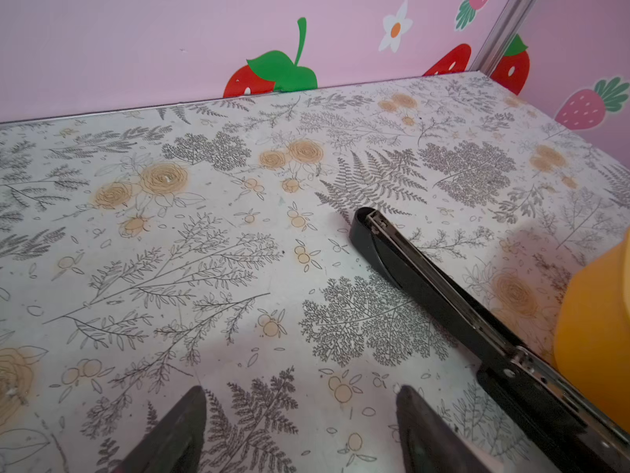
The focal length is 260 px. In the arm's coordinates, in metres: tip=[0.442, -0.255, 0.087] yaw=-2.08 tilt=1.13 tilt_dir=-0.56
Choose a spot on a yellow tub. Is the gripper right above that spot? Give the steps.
Yellow tub: at (614, 355)
Where the gripper would land: (285, 428)
Offset right in the image ≈ 0.189 m
Offset up in the image ≈ 0.030 m
Image right, in the arm's axes = (cos(yaw), sin(yaw)) = (cos(-2.08), sin(-2.08)) = (-0.487, -0.873)
Image up, in the arm's axes = (-sin(yaw), cos(yaw)) = (0.873, -0.487)
Move = offset right · image right + offset up · image up = 0.189 · (-0.487, -0.873) + 0.030 · (0.873, -0.487) = (-0.066, -0.180) m
Target = tip + move = (0.442, -0.255) + (-0.066, -0.180) = (0.376, -0.435) m
Length of the move = √((-0.066)² + (-0.180)²) = 0.192 m
Lined up (within 0.02 m)? 0.192 ≥ 0.02, so no
